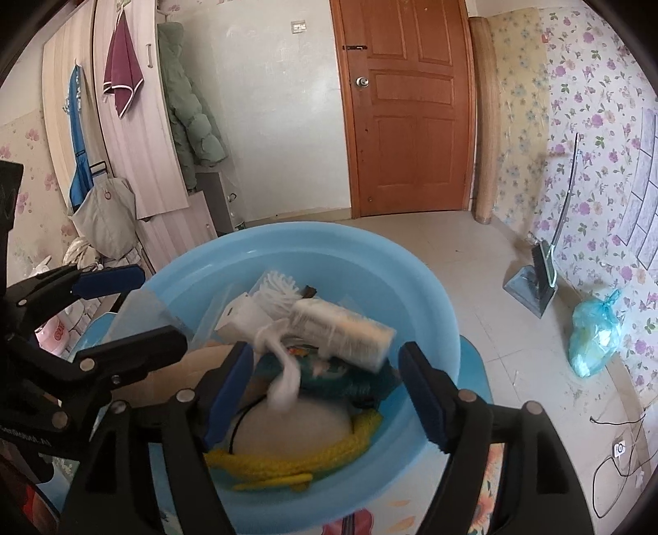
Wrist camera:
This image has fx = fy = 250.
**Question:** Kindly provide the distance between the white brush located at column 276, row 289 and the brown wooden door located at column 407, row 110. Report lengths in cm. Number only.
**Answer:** 149.5

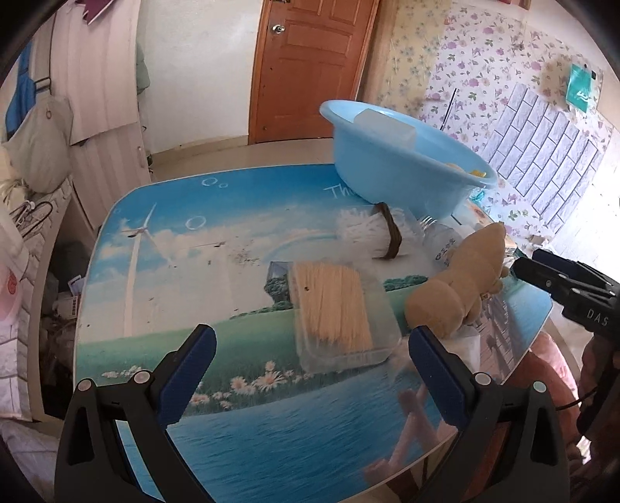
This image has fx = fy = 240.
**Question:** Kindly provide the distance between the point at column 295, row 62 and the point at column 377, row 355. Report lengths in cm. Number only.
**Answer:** 176.1

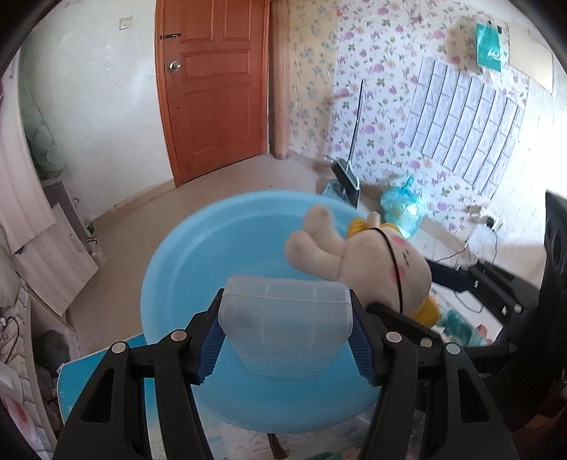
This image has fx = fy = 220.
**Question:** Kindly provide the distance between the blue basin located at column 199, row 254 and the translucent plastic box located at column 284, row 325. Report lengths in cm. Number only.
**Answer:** 15.6

